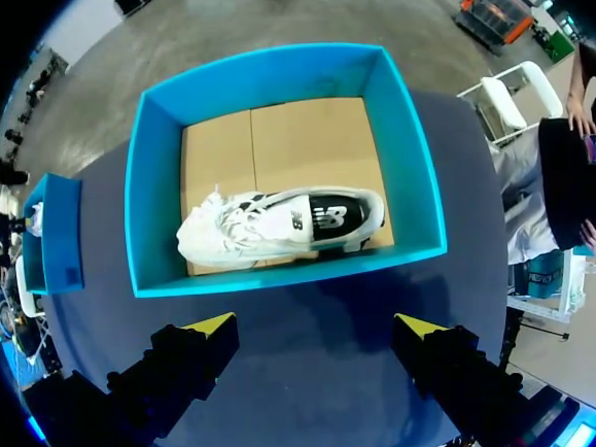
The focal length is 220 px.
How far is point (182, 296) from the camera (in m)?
0.327
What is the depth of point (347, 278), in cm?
34.2
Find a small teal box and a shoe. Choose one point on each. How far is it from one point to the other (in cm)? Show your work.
Small teal box: at (300, 72), depth ≈ 26.1 cm
Shoe: at (236, 232), depth ≈ 24.6 cm
Offset across the image ≈ 25.7 cm
Depth offset = 26.1 − 24.6 = 1.5 cm
Straight-line distance = √(offset across the image² + depth offset²) = √(25.7² + 1.5²) = 25.7 cm
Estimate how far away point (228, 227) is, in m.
0.245
